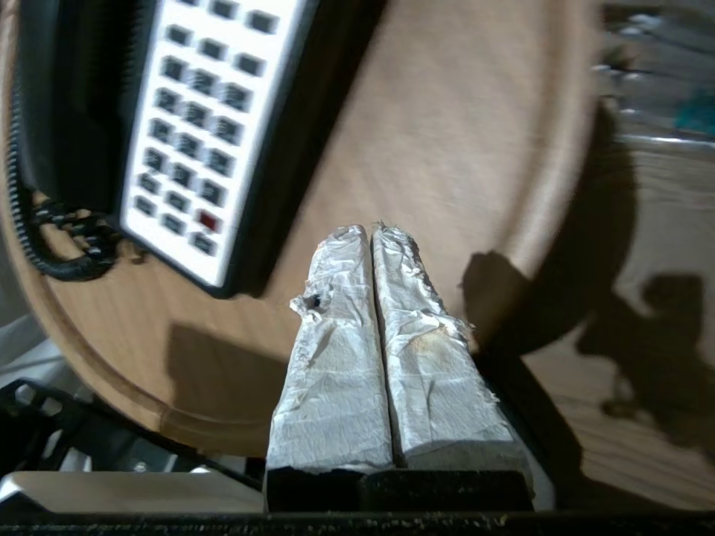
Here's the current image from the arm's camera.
In camera coordinates, the point at (70, 224) has a depth of 28 centimetres.
From the camera's viewpoint, the closer of the point at (177, 128) and the point at (184, 290) is the point at (177, 128).
In camera coordinates, the point at (460, 152) has a depth of 21 centimetres.
Comparing the point at (147, 68) with the point at (121, 315), the object at greater depth is the point at (121, 315).
The point at (576, 467) sits 79 centimetres from the camera.
The Euclidean distance from the point at (70, 224) to the point at (147, 68) measures 11 centimetres.
